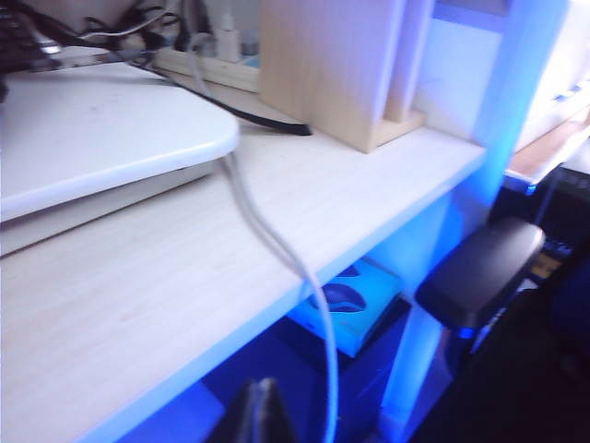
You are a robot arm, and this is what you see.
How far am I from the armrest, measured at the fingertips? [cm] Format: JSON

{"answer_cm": 41.3}

